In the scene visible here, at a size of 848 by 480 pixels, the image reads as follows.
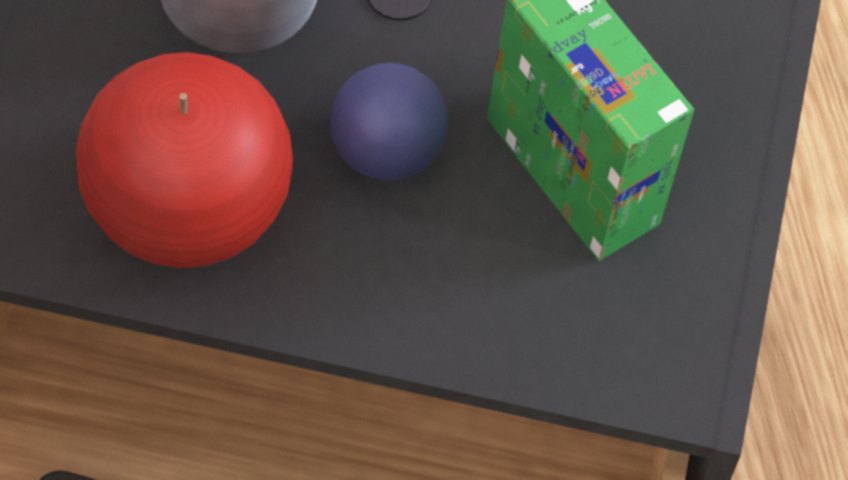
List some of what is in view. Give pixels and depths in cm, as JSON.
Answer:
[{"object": "box", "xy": [588, 117], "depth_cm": 98.4}]

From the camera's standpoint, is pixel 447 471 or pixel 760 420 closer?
pixel 447 471

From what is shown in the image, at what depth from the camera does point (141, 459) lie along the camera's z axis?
110.4 centimetres

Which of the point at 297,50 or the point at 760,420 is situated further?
the point at 760,420

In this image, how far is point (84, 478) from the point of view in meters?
1.090

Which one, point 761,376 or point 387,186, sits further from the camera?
point 761,376

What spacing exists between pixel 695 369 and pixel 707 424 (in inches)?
0.84

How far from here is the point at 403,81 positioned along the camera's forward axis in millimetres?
1024

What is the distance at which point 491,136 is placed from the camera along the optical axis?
1064 mm

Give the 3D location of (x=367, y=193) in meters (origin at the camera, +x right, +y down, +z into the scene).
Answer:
(-0.021, -0.017, 1.050)

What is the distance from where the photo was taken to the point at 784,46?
1090 mm

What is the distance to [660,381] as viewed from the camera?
1.024 metres

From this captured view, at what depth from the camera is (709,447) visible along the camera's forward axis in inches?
39.89

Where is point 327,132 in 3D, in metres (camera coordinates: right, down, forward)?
(-0.035, -0.040, 1.061)

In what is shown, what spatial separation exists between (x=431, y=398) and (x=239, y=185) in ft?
0.572

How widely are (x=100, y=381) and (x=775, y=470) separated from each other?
30.7cm

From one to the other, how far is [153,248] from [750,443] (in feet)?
1.171

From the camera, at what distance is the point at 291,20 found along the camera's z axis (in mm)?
1062
